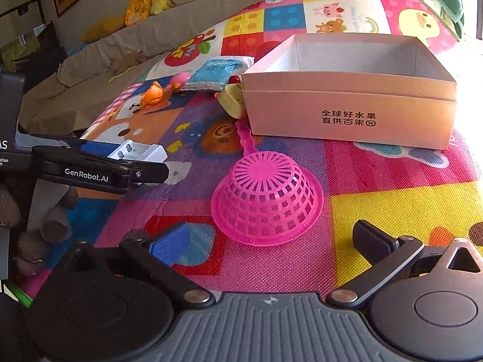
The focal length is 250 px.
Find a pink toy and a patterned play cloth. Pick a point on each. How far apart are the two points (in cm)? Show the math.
Pink toy: pixel (268, 200), depth ≈ 15.1 cm
Patterned play cloth: pixel (433, 196), depth ≈ 16.0 cm
Gap in the image plane ≈ 12.6 cm
Depth gap = 16.0 − 15.1 = 0.9 cm
Distance = √(gap in the image plane² + depth gap²) = √(12.6² + 0.9²) = 12.6 cm
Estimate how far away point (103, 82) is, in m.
1.215
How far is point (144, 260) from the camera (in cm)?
7.1
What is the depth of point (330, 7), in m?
0.514
